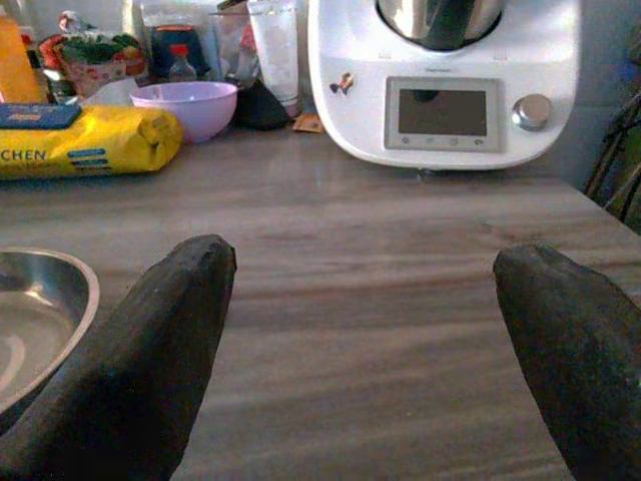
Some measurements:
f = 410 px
How far away does the spot at (96, 44) sit from the point where this was shot? I need it in centimetres. Leave out the unit.
=> 51.9
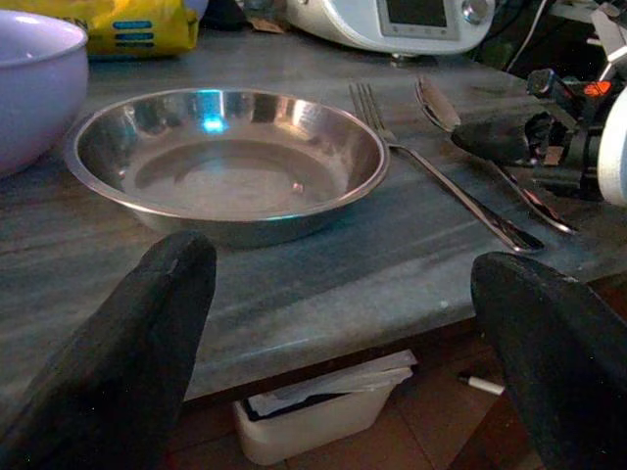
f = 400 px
How far away does the spot at (83, 207) sit from the point where this was shot? I need it in centimetres. Leave out the unit.
=> 18.7
